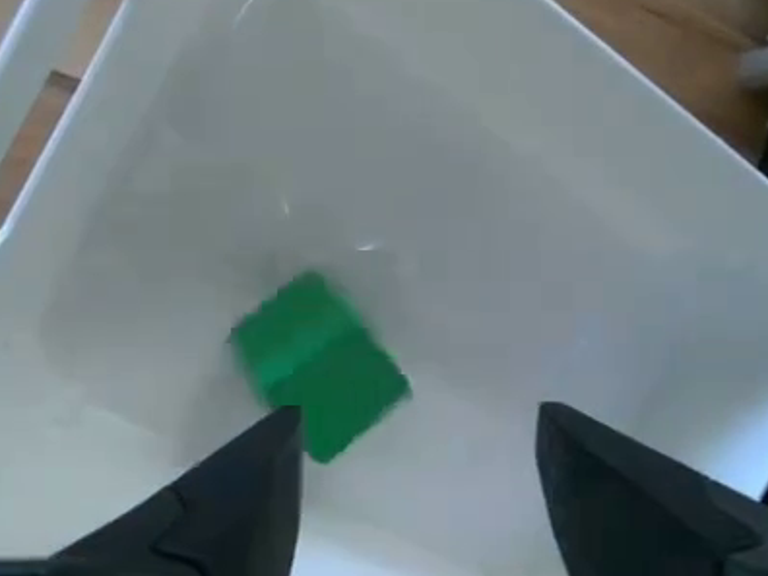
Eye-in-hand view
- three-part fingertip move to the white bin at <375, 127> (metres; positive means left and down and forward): (+0.009, -0.044, +0.088)
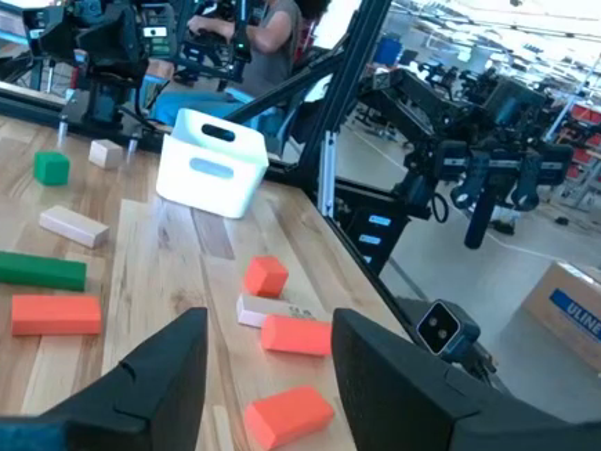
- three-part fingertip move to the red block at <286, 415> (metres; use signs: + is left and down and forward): (-0.024, +0.155, +0.155)
